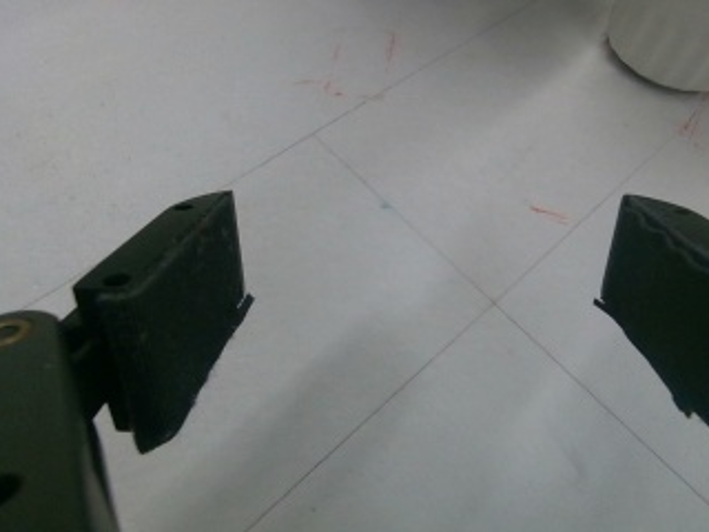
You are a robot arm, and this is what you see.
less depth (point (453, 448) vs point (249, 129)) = Point (453, 448)
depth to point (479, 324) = 0.145 m
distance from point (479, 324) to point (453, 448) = 0.038 m
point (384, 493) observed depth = 0.123 m
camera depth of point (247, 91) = 0.194 m
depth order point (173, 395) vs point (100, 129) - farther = Point (100, 129)
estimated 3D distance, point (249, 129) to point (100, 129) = 0.054 m
